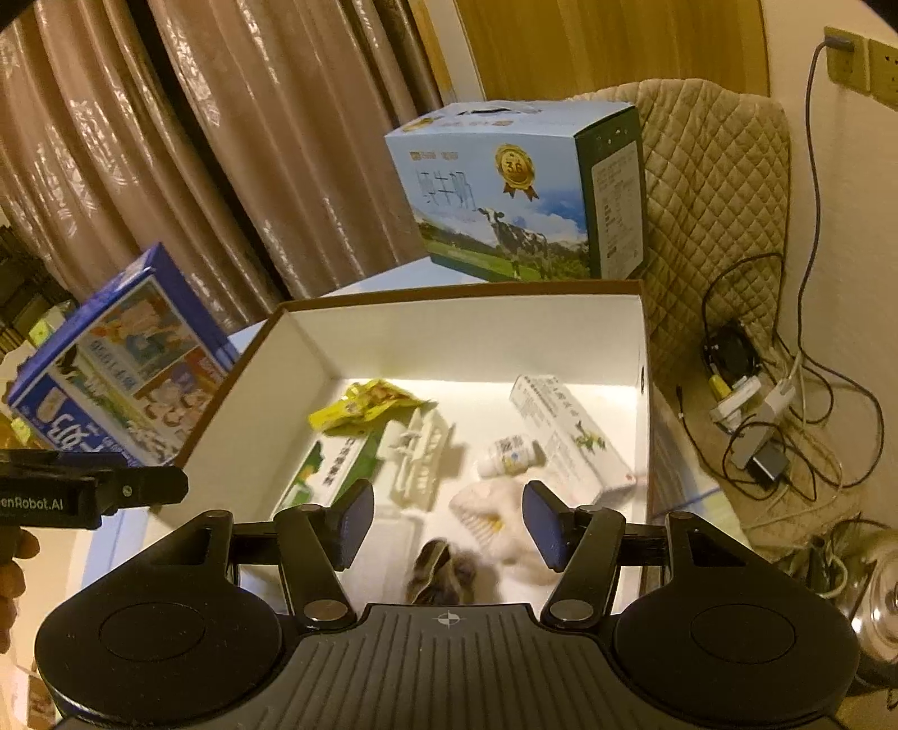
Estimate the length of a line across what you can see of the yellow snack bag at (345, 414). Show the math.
Physical span ≈ 9.8 cm
Endpoints: (313, 429), (404, 389)
Apparent span = √((404 - 313)² + (429 - 389)²) = 99 px
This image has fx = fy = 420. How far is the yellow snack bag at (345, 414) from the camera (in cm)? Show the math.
Depth = focal length × physical span / apparent span = 420 × 9.8 / 99 = 41.6 cm
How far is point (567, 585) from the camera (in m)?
0.065
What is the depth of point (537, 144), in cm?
31.0
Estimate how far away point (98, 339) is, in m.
0.332
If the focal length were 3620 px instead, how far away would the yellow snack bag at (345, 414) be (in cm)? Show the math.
Depth = focal length × physical span / apparent span = 3620 × 9.8 / 99 = 358.3 cm
